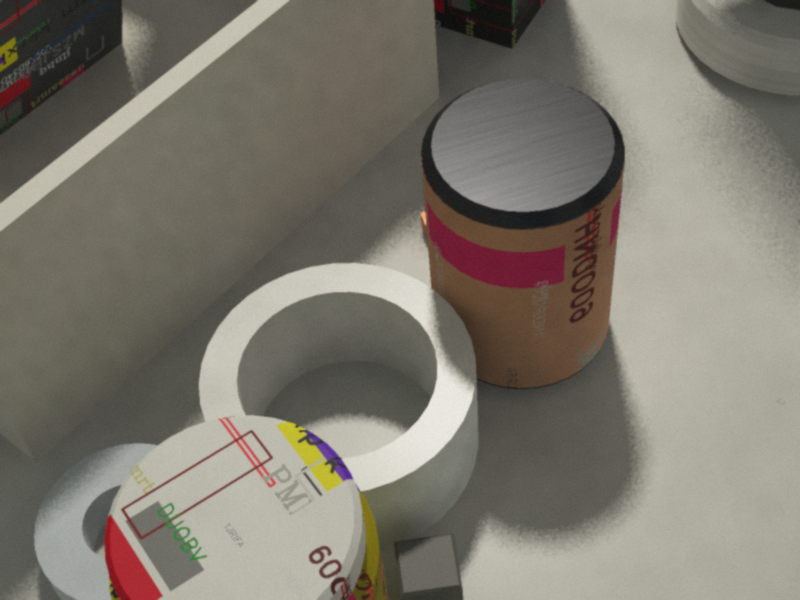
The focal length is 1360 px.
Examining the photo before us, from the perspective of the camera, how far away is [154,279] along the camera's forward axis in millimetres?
553

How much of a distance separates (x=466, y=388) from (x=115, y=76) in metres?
0.286

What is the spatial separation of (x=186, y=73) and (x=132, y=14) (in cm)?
21.9

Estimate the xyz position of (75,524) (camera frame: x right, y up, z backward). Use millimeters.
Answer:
(-122, -85, -511)

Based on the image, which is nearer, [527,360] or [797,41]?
[527,360]

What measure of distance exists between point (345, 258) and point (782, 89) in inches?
8.79

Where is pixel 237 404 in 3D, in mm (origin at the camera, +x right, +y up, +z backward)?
(-60, -39, -505)

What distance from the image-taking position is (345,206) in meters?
0.624

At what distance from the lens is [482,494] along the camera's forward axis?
529 millimetres

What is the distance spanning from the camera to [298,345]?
55.3 centimetres

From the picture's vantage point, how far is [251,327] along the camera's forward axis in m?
0.526

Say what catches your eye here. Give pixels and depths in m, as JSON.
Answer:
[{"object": "can", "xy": [525, 225], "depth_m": 0.471}]

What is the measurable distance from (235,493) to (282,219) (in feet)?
0.829

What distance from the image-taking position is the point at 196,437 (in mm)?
381

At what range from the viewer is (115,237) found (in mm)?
519

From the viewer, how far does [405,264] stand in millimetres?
601

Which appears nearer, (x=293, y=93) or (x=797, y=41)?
(x=293, y=93)

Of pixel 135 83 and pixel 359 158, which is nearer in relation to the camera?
pixel 359 158
